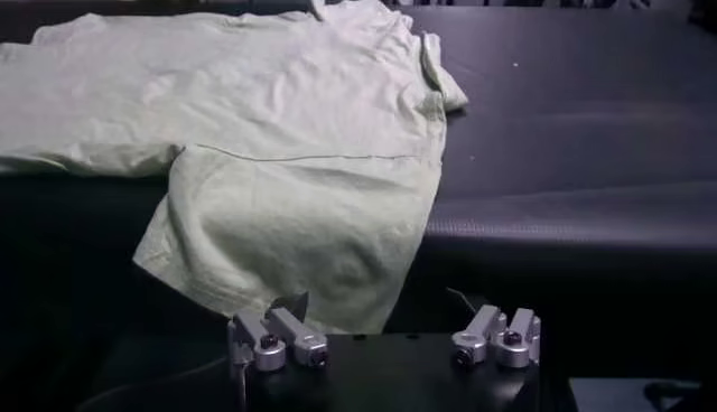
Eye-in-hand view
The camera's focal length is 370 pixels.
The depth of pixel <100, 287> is 27 cm.
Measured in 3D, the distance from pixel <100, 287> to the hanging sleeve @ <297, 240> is 16 cm.
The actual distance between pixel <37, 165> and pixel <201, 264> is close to 16 cm.
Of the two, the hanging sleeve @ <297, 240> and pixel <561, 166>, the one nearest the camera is the hanging sleeve @ <297, 240>.
